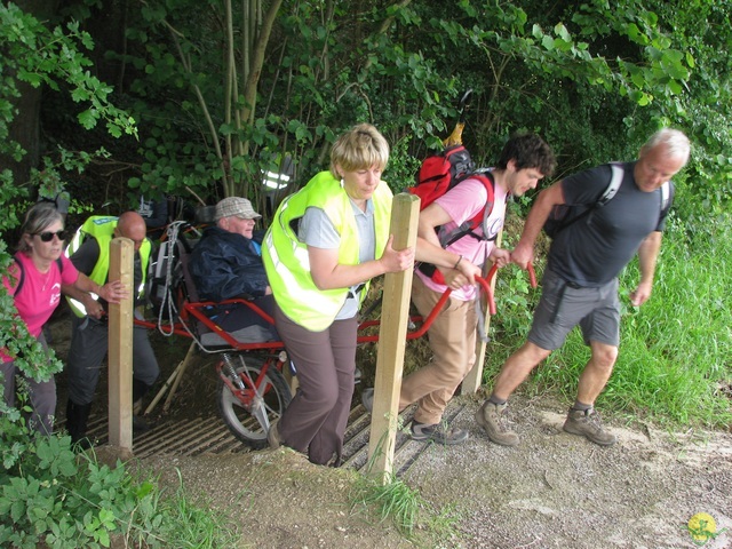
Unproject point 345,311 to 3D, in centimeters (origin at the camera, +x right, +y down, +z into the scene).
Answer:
(-10, 18, 308)

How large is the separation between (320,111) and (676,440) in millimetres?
3314

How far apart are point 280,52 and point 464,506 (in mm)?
3879

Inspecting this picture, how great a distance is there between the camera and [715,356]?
4949mm

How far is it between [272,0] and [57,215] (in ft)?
7.65

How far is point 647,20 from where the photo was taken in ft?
14.7

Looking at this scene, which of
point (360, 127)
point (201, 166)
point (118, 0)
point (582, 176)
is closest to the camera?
point (360, 127)

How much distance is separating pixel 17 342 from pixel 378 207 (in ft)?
5.27

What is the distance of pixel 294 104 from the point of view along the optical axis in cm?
470

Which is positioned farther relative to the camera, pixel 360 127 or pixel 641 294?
pixel 641 294

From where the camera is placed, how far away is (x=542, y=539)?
292 centimetres

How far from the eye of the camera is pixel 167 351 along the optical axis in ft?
19.3

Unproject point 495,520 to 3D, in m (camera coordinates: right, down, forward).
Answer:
(0.62, 1.18, 3.04)

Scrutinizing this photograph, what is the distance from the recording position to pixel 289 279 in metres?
2.85

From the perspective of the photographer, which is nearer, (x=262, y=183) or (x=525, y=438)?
(x=525, y=438)

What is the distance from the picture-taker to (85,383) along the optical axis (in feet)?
13.3

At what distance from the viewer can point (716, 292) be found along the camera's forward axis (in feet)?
18.8

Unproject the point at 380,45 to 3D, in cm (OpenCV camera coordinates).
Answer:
(10, -163, 450)

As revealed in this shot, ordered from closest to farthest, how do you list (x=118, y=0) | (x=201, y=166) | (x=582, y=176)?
(x=582, y=176) → (x=201, y=166) → (x=118, y=0)

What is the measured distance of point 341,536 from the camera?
254cm

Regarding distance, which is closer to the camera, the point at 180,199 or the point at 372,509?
the point at 372,509

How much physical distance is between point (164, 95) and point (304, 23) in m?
2.68

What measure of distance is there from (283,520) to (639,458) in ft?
7.49
